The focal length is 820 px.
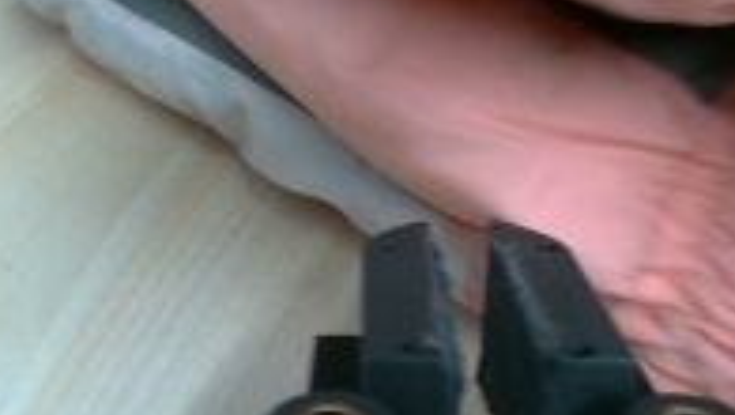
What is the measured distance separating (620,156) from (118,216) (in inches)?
3.42

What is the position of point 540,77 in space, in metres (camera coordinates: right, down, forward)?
(0.027, -0.020, 0.129)

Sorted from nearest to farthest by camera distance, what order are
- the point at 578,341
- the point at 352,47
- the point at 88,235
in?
the point at 578,341, the point at 352,47, the point at 88,235

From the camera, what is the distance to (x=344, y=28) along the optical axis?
124 mm

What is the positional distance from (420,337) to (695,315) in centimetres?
5.6

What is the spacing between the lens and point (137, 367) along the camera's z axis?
134mm

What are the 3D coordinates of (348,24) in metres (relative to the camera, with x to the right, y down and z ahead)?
(-0.003, -0.027, 0.125)

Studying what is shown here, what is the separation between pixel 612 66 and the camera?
135 mm

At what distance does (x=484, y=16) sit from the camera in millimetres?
130

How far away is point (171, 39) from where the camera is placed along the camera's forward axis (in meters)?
0.134

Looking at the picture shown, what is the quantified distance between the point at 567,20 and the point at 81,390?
0.100 m

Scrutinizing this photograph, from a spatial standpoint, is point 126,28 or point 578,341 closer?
point 578,341

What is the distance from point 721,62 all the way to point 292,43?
73 mm

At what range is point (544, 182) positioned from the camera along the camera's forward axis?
0.121 metres

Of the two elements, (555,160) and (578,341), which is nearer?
(578,341)

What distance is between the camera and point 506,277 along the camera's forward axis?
9.1 cm

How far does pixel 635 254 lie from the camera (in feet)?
0.395

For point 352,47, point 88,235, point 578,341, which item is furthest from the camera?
point 88,235

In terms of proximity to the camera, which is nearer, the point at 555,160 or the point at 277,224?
the point at 555,160

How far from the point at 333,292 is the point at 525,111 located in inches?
1.79

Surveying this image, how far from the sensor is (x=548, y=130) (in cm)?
12.5

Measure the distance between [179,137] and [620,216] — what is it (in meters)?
0.082

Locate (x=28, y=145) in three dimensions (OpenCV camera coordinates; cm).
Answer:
(-6.3, -1.1, 15.4)
